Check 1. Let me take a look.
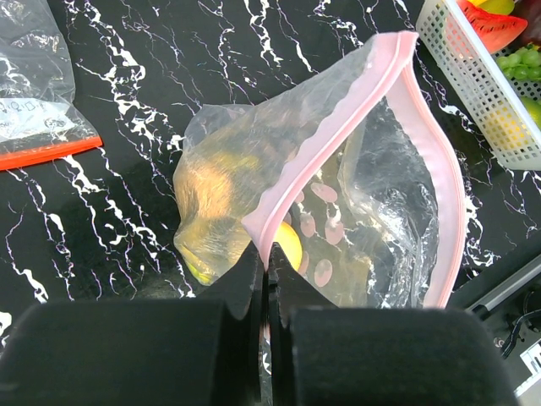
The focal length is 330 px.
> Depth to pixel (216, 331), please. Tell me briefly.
Roughly 3.6 centimetres.
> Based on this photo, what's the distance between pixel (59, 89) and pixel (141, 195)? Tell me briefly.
roughly 17.1 centimetres
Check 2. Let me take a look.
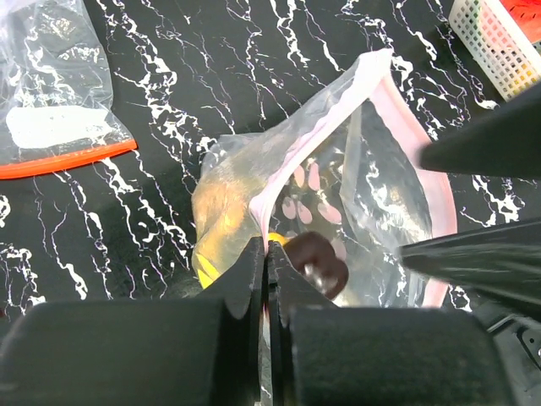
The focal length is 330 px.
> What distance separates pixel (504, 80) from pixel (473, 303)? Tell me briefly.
Around 31.8 centimetres, point to point.
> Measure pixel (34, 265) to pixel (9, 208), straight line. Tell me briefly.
roughly 8.7 centimetres
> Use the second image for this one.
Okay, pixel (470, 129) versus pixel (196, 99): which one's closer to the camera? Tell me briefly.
Going with pixel (470, 129).
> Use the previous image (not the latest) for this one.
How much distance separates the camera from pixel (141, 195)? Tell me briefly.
About 43.3 centimetres from the camera.
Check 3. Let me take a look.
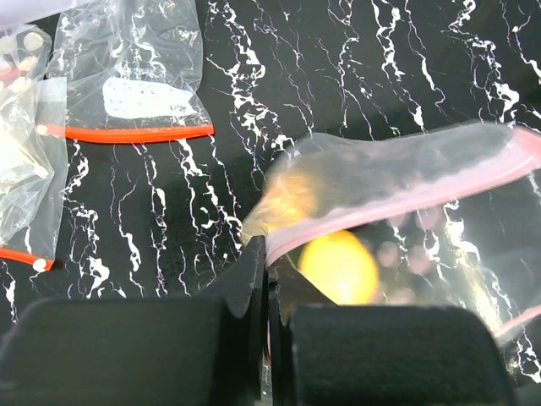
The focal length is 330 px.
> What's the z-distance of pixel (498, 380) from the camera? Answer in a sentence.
That's 3.1 centimetres.
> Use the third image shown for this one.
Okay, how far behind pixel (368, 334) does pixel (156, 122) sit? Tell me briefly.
Looks like 42.2 centimetres.
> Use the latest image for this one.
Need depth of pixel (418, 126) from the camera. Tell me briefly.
Estimated at 44.8 centimetres.
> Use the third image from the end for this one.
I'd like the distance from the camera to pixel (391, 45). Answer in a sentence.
The camera is 8.1 centimetres from pixel (391, 45).
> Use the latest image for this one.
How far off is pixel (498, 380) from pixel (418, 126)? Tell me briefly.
47.0 centimetres or so.
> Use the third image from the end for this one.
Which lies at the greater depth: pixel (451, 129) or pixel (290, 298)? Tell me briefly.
Pixel (451, 129).
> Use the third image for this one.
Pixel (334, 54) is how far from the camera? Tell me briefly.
About 47.4 centimetres from the camera.
